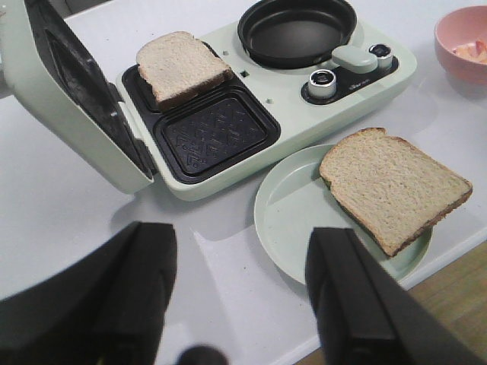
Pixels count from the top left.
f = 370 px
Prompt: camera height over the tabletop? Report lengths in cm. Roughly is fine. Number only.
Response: 38

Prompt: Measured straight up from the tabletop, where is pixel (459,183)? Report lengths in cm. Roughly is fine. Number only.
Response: 4

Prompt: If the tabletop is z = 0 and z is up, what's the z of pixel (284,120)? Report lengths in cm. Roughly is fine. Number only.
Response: 6

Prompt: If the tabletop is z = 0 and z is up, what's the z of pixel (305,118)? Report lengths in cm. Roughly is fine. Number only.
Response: 6

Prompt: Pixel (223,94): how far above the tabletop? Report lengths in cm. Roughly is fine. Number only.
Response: 6

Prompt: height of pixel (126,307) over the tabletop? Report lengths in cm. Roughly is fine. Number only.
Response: 30

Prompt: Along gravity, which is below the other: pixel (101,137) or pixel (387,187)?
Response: pixel (387,187)

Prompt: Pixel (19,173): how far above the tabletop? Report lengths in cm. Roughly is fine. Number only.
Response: 0

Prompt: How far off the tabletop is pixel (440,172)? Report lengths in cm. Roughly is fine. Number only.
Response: 4

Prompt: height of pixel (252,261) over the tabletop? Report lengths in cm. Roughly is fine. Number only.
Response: 0

